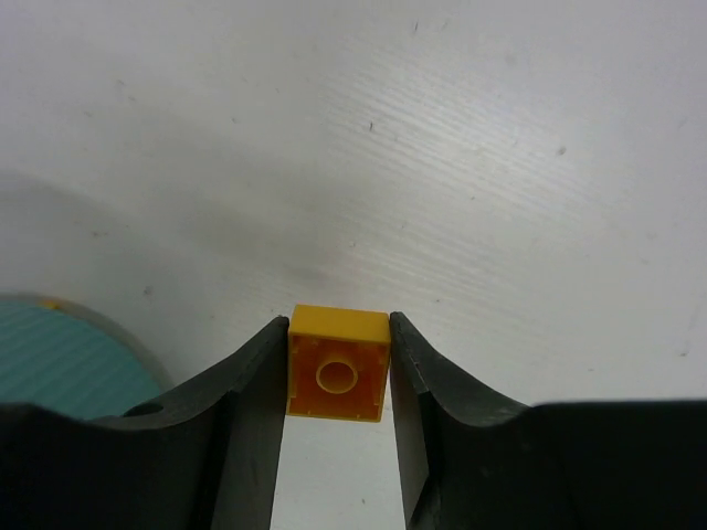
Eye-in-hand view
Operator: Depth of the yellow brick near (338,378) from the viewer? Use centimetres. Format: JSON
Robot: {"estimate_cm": 12.9}
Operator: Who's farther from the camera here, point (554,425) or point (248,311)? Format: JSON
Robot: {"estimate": "point (248,311)"}
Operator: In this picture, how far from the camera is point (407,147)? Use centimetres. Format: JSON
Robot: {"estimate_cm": 19.6}
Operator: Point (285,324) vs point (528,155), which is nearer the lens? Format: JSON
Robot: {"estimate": "point (285,324)"}
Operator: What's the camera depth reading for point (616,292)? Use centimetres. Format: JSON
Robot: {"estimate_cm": 21.3}
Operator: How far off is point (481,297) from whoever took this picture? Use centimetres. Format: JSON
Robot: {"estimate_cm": 21.2}
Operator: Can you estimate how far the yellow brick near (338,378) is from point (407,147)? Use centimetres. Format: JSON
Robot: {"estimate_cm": 11.3}
